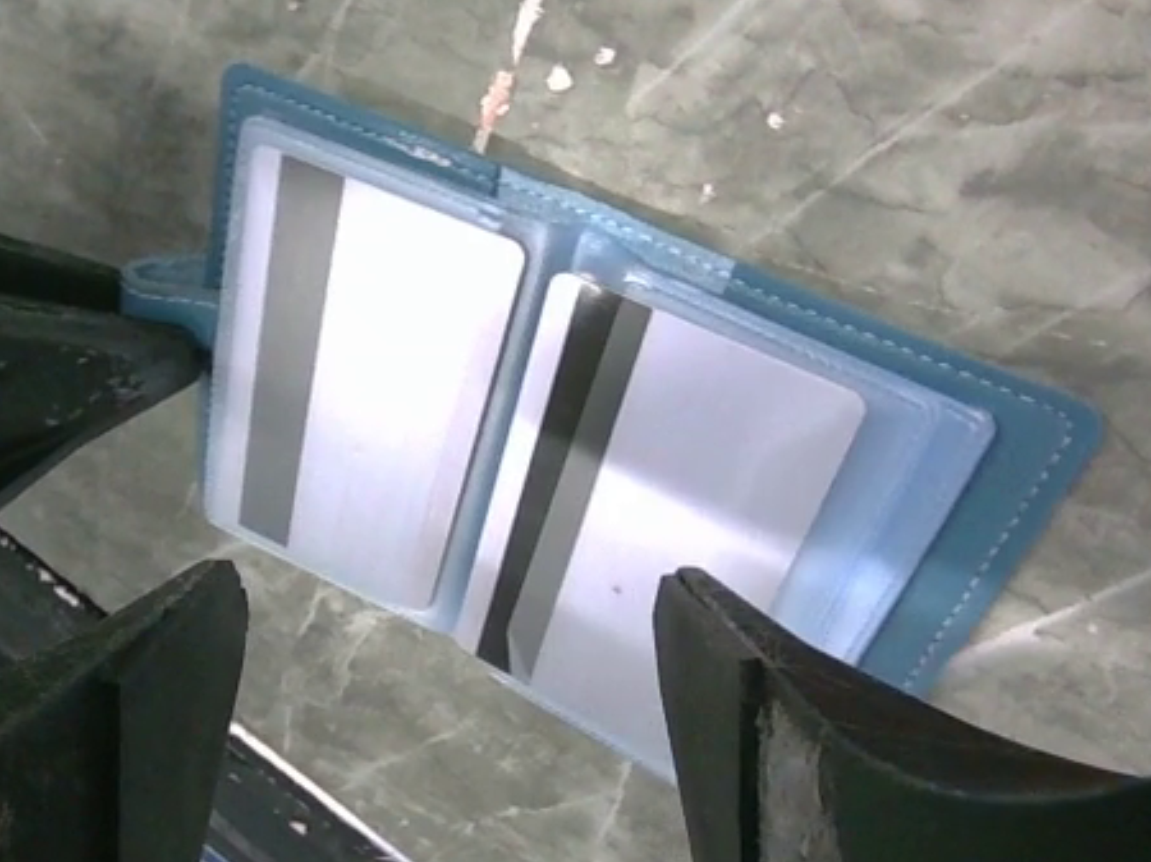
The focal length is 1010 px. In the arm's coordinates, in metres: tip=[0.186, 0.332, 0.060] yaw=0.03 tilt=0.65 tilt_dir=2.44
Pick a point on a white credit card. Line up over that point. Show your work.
White credit card: at (668, 448)
Where the gripper would land: (576, 472)
Gap right in the image: about 0.015 m
Gap up in the image: about 0.008 m
Image right, in the arm's axes = (cos(yaw), sin(yaw)) = (cos(0.03), sin(0.03)) = (1.000, 0.030)
Image up, in the arm's axes = (-sin(yaw), cos(yaw)) = (-0.030, 1.000)
Move = gap right * image right + gap up * image up = 0.015 * (1.000, 0.030) + 0.008 * (-0.030, 1.000) = (0.015, 0.008) m
Goal = tip + move = (0.186, 0.332) + (0.015, 0.008) = (0.201, 0.340) m
Distance to move = sqrt(0.015^2 + 0.008^2) = 0.017 m
Lined up already (within 0.02 m)? 0.017 < 0.02, so yes
